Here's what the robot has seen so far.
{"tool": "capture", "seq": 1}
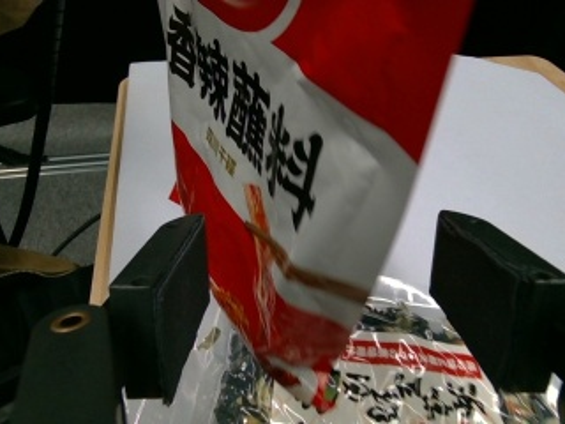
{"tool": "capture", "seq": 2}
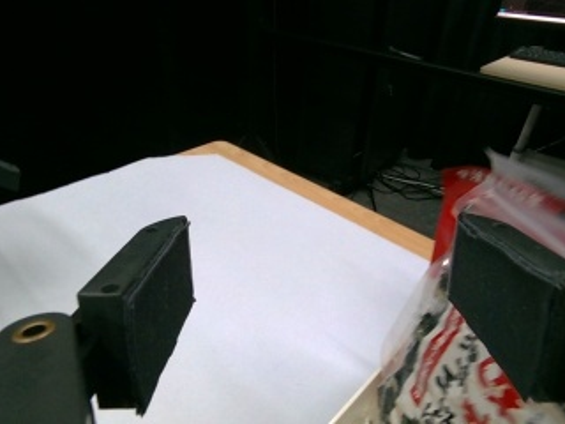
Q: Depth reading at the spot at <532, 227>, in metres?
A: 0.185 meters
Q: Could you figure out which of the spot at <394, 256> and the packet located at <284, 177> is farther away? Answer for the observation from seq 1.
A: The spot at <394, 256>
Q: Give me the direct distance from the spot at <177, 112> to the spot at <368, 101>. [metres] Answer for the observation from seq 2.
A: 0.784 meters
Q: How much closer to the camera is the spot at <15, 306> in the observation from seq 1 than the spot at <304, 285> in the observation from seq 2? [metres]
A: 0.130 meters
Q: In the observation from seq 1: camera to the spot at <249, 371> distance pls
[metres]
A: 0.205 meters
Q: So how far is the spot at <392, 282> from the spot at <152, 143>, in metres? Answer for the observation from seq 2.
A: 1.152 meters
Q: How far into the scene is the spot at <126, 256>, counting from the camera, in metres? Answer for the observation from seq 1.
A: 0.267 meters
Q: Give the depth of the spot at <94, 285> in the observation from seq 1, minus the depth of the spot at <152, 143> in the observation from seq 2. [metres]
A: -1.131 meters
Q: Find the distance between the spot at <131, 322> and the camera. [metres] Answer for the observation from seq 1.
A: 0.067 meters
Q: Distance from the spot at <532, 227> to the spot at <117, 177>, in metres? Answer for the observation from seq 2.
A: 0.610 meters
